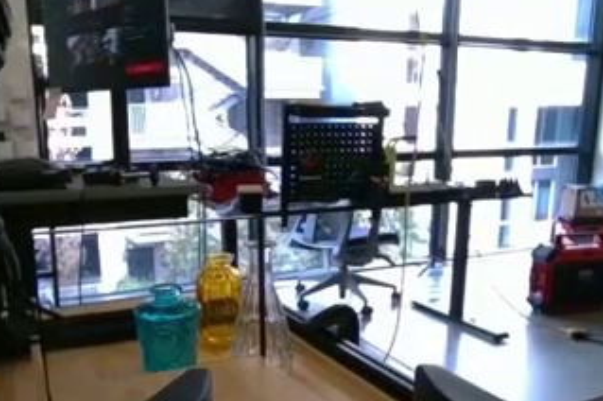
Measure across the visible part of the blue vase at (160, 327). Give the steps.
Actual size: about 6.6 cm
Edges: (136, 330), (198, 323)
Apparent size = sqrt((198 - 136)^2 + (330 - 323)^2) = 62 px
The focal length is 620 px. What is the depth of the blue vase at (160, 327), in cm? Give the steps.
Depth = focal length * actual size / apparent size = 620 * 6.6 / 62 = 66.0 cm
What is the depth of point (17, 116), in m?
3.286
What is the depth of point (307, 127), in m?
2.488
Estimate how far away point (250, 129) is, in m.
3.603
